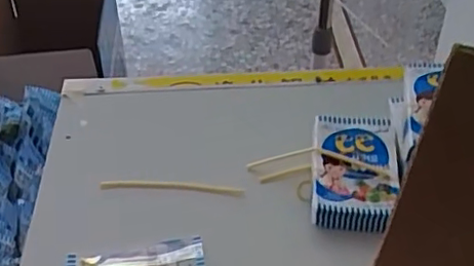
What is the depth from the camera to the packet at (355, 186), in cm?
51.6
